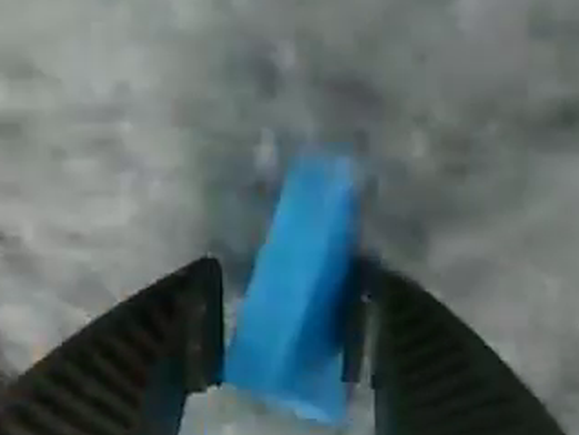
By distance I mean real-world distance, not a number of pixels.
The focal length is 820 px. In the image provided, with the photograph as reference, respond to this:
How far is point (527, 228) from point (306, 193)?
3.4cm

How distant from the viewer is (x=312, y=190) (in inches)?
4.91

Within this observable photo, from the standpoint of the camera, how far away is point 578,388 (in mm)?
142

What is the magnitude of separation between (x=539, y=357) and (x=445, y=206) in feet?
0.106

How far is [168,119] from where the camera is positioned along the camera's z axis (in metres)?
0.121

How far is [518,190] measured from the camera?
0.407 ft

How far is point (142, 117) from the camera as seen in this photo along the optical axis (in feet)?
0.397

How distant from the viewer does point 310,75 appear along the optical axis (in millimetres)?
117

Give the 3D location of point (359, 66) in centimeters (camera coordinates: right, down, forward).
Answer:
(1.0, -2.1, 11.6)

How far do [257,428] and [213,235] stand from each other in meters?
0.038

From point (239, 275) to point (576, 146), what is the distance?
0.181 ft

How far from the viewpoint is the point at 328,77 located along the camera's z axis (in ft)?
0.384

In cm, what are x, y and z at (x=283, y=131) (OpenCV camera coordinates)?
(-0.1, -1.3, 12.2)

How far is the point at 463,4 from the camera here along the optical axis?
0.112 meters

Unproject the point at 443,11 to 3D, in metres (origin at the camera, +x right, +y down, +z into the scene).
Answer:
(0.021, -0.028, 0.112)

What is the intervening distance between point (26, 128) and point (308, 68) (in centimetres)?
4.3

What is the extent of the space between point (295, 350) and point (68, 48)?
0.178ft

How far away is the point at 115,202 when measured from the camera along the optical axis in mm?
128
